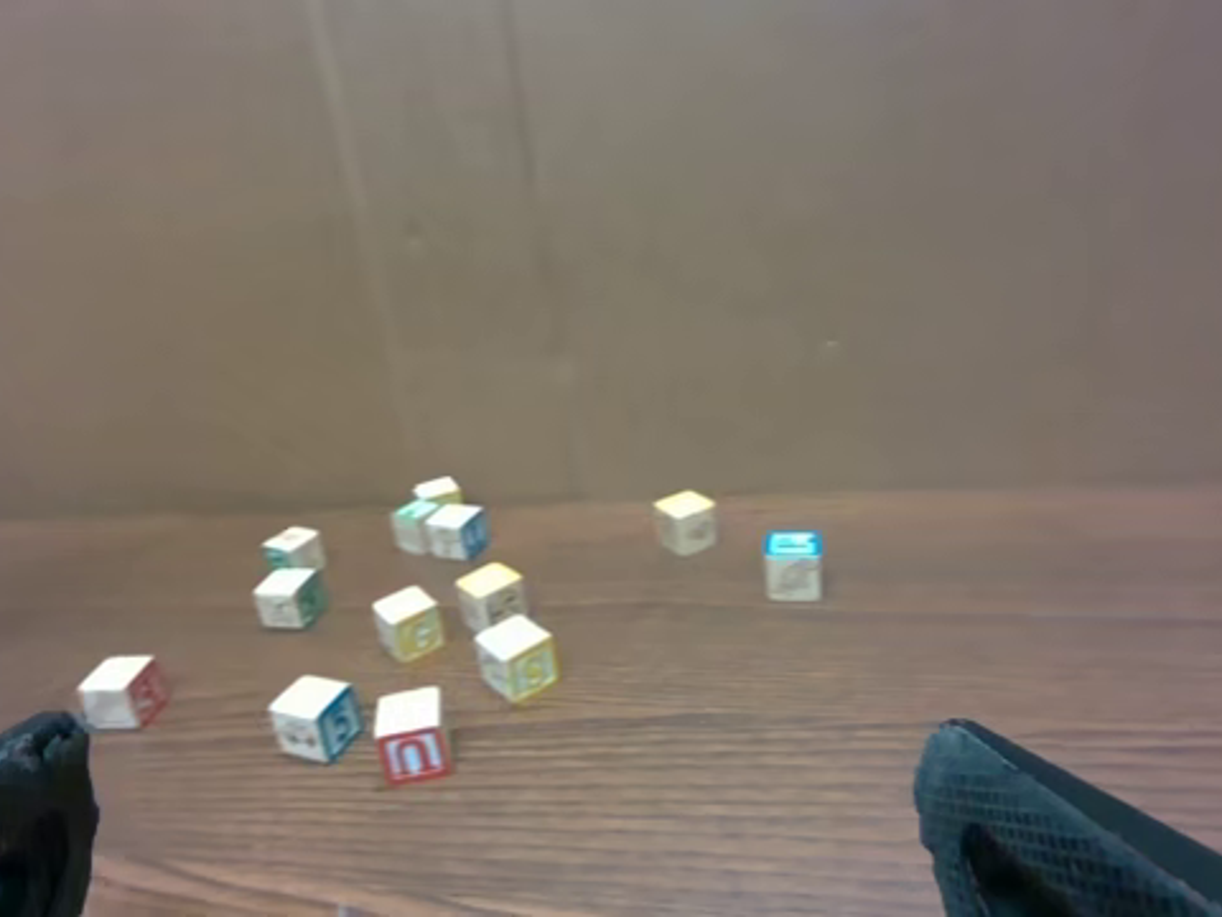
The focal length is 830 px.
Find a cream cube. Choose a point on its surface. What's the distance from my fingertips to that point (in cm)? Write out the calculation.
Where the fingertips would meet: pixel (522, 758), depth: about 9.5 cm
Cream cube: pixel (688, 526), depth: about 54.6 cm
Ahead = object depth - fingertip depth = 54.6 - 9.5 = 45.1 cm
Right of the fingertips: about 10.8 cm
Down from the fingertips: about 1.2 cm
Distance = sqrt(ahead^2 + right^2 + down^2) = sqrt(45.1^2 + 10.8^2 + 1.2^2) = 46.4 cm
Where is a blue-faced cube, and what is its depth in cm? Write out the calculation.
Position in the image: (795, 551)
Edges: (793, 533), (793, 599)
Size in the image = 599 - 533 = 66 px
Real size: about 3.9 cm
Depth = focal length * real size / size in the image = 830 * 3.9 / 66 = 49.0 cm
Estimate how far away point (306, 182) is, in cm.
63.2
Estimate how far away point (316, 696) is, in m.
0.418
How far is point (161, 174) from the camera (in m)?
0.668
